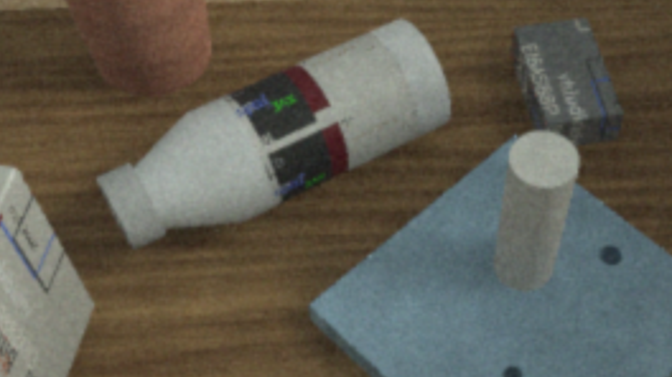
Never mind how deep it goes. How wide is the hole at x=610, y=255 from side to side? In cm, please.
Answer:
1cm
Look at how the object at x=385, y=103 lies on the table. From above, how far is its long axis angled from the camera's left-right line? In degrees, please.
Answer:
29°
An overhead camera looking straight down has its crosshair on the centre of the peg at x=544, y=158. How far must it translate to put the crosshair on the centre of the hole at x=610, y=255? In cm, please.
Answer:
3cm
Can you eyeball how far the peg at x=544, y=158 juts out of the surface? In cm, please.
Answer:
7cm
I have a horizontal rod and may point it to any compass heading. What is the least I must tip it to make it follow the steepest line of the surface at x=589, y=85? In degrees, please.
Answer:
0°
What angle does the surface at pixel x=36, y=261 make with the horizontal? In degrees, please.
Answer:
90°
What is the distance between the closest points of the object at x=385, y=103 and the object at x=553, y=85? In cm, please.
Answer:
4cm
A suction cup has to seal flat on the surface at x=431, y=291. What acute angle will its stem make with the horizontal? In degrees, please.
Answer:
90°
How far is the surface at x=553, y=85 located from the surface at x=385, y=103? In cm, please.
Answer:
8cm
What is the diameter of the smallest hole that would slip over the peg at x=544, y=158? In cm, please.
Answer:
2cm
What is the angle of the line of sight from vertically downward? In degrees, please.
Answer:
35°
